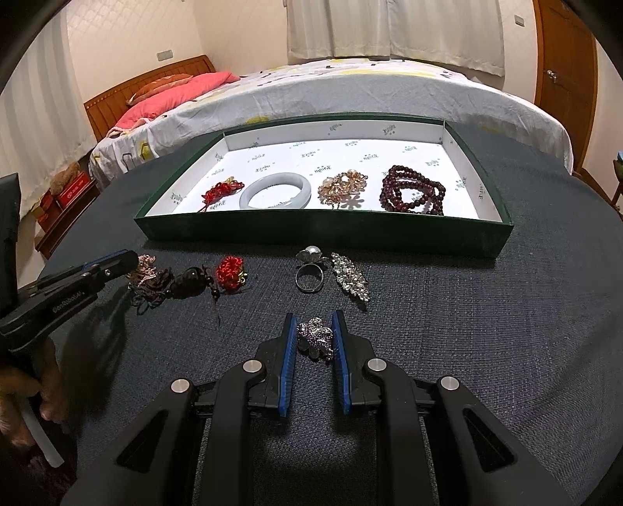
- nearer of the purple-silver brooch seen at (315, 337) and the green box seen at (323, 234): the purple-silver brooch
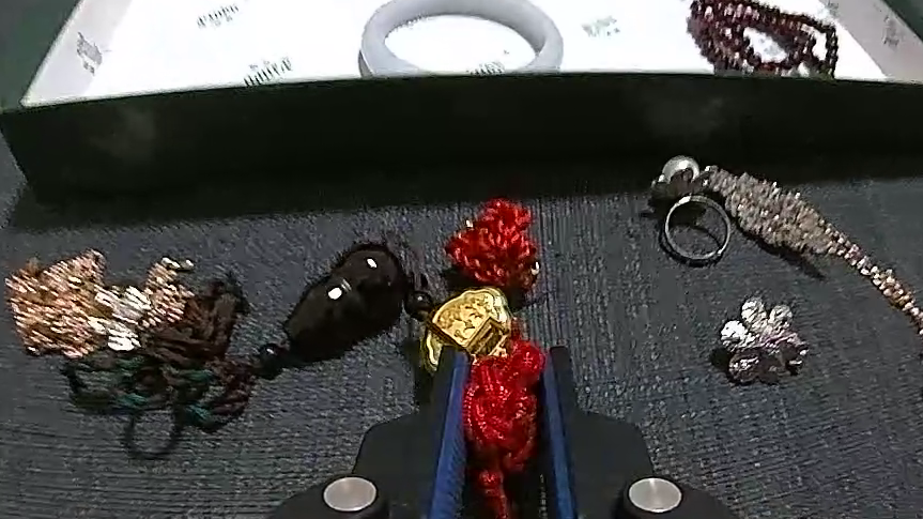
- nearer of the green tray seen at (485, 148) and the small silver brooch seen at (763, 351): the small silver brooch
